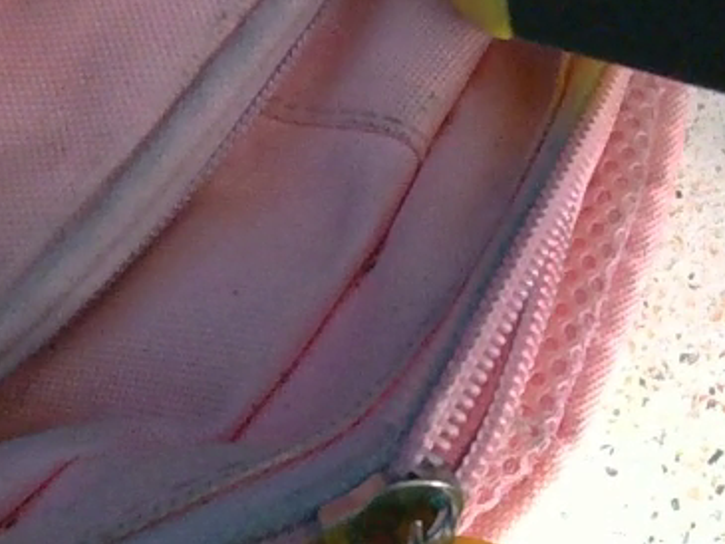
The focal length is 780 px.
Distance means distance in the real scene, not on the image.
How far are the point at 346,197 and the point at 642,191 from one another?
4.3cm

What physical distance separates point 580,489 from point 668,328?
1.92 inches

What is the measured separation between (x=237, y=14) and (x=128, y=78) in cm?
1.9

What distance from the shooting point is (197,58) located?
4.50 inches

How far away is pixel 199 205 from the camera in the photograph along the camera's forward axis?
4.74 inches

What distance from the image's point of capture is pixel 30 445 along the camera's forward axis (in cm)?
10.4

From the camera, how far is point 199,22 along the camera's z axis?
0.373 ft

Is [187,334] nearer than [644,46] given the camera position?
No

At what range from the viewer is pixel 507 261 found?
9.2cm

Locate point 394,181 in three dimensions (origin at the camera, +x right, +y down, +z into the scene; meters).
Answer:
(0.005, -0.013, 0.116)

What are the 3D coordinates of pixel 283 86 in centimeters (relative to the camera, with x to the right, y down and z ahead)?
(-1.2, -2.9, 12.4)

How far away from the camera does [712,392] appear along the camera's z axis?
203 mm

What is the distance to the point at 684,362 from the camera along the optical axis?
0.201 m

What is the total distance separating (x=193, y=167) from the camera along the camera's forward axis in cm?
11.7

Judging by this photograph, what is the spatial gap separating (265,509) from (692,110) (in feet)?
0.587

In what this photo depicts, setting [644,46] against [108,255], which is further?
[108,255]

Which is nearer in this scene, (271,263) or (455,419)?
(455,419)

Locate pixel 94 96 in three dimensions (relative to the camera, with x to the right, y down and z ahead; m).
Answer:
(-0.037, -0.024, 0.109)

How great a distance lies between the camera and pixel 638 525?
0.194 metres

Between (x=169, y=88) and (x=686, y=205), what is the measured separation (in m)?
0.147
